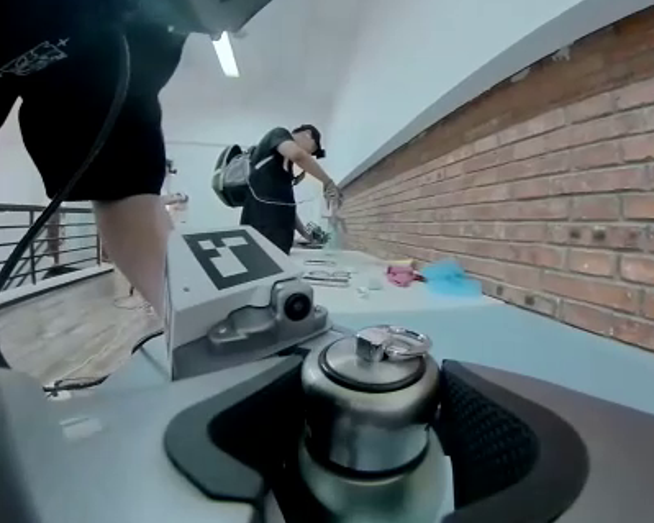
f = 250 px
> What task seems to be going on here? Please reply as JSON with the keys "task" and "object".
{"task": "gripping or handling a container at a table", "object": "shiny metal container"}
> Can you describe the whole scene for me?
The view looks along a light-coloured tabletop beside a brick wall, with a shiny metal container held between dark gripper jaws up close. A white device with a black-and-white square marker and a small camera sits next to it. Two people in dark clothes are standing by the table, and one of them is wearing a backpack and reaching forward, with a railing visible off to the left.
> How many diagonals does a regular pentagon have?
A regular pentagon has five diagonals.
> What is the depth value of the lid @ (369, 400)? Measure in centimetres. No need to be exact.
7
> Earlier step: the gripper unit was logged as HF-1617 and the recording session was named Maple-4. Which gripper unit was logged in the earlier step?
The gripper unit was logged as HF-1617.
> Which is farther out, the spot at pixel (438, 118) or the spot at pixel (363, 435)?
spot at pixel (438, 118)
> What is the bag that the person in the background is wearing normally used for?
A backpack is normally used for carrying belongings on your back while keeping your hands free.
